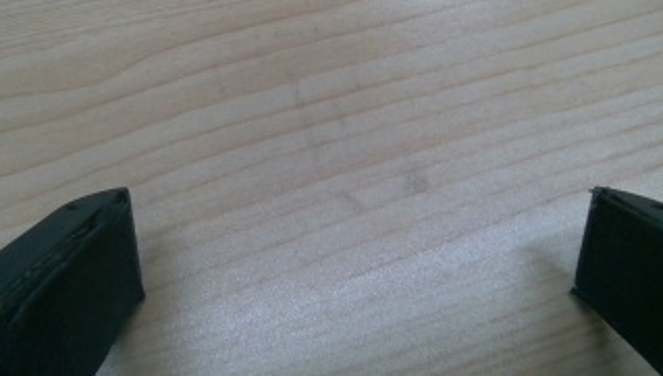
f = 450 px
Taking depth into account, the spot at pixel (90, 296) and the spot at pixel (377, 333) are 2.2 inches apart.
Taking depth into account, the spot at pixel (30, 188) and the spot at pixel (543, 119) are 5.1 inches apart.
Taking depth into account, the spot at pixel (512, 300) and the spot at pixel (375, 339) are 1.2 inches apart.
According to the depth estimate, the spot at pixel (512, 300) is 3.9 inches from the camera.
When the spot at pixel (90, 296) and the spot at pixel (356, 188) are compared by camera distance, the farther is the spot at pixel (356, 188).
